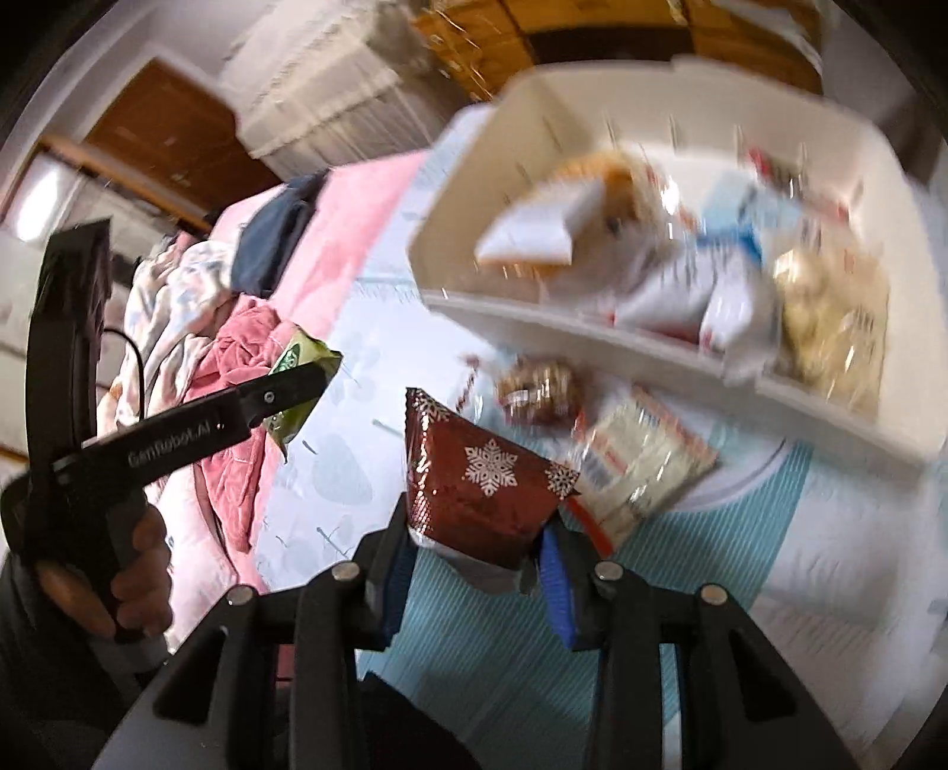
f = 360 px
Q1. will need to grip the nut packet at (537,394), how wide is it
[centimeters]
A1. 5.6

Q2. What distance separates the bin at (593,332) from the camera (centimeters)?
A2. 15.1

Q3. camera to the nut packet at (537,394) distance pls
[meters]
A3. 0.214

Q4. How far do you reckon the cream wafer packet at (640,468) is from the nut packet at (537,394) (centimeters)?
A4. 7.5

